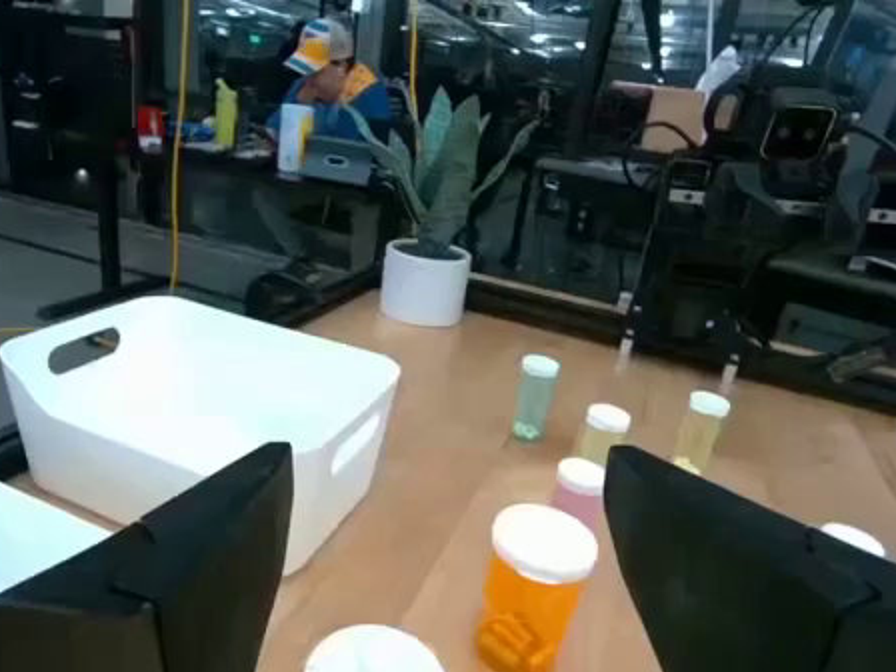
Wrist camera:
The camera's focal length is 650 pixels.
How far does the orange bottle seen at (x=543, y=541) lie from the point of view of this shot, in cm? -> 27.2
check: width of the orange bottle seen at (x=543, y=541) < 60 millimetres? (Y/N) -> Y
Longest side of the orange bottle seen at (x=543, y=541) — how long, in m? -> 0.076
